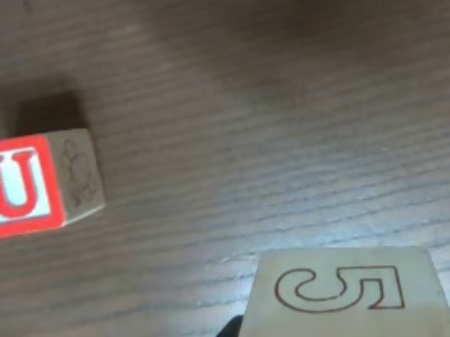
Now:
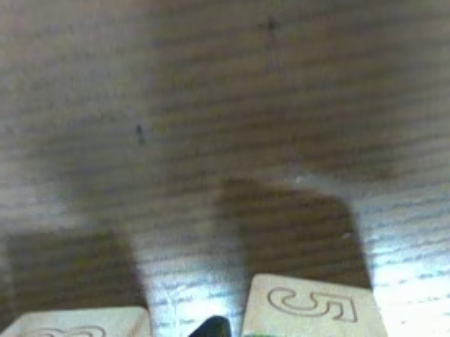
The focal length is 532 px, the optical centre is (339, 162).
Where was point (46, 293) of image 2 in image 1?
out of view
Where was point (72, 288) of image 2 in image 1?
out of view
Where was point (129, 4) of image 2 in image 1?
out of view
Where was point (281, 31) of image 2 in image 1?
out of view
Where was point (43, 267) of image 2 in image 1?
out of view
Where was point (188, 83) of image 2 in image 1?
out of view
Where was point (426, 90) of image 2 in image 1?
out of view
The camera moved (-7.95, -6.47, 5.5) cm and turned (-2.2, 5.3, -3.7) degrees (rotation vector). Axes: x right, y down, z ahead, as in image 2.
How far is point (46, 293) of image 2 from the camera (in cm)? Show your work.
In image 1: out of view, so can't triangulate
Estimated depth ≈ 12.4 cm
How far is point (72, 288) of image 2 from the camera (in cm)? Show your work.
In image 1: out of view, so can't triangulate
Estimated depth ≈ 12.4 cm
